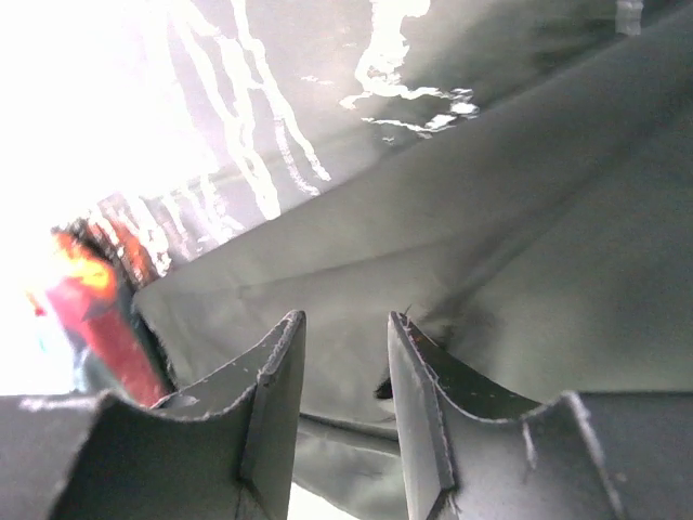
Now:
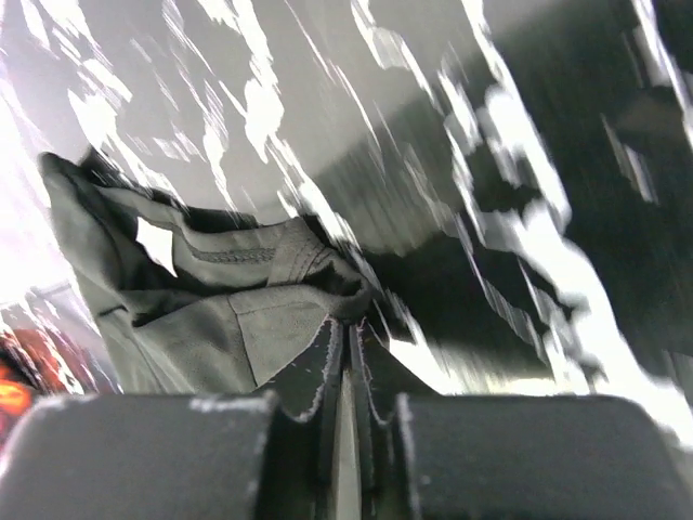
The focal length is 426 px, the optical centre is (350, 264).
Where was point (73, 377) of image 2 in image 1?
[156, 228]
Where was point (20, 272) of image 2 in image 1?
[96, 94]
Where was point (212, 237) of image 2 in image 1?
out of view
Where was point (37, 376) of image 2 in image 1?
[120, 252]
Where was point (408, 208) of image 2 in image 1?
out of view
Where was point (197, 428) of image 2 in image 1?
on the gripper
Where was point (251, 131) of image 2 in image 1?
out of view
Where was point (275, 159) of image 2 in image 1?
out of view
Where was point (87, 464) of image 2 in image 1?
on the gripper
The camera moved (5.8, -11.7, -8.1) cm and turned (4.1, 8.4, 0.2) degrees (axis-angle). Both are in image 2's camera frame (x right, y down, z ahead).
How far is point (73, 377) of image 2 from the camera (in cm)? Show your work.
Same point in image 1: (156, 228)
Lens distortion: small
Without the rotation = (156, 228) rotated by (-4.1, -8.4, -0.2) degrees = (75, 258)
Parallax in y = 258 − 377 = -119 px
Pixels from centre = 258 − 264 = -6 px
Depth = (focal length × move down − pixels from centre × move ahead) / parallax = (426 × (-11.7) − (-6) × (-8.1)) / (-119) = (-4984.2 − 48.6) / (-119) = -5032.8 / (-119) = 42.3 cm
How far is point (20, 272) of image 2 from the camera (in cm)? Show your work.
Same point in image 1: (96, 94)
Lens distortion: small
Without the rotation = (96, 94) rotated by (-4.1, -8.4, -0.2) degrees = (11, 114)
Parallax in y = 114 − 272 = -158 px
Pixels from centre = 114 − 264 = -150 px
Depth = (focal length × move down − pixels from centre × move ahead) / parallax = (426 × (-11.7) − (-150) × (-8.1)) / (-158) = (-4984.2 − 1215) / (-158) = -6199.2 / (-158) = 39.2 cm
